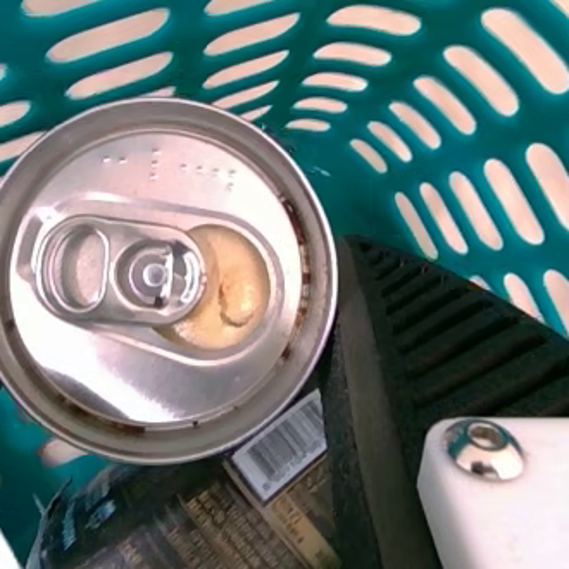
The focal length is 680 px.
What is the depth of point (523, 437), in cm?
6.9
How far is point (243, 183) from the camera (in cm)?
11.0
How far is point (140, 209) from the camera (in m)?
0.109
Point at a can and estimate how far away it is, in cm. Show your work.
Pixel: (156, 275)
Edge pixels: (153, 99), (153, 462)
Apparent size = 462 - 99 = 363 px
Physical size: about 5.7 cm
Depth = focal length * physical size / apparent size = 680 * 5.7 / 363 = 10.7 cm
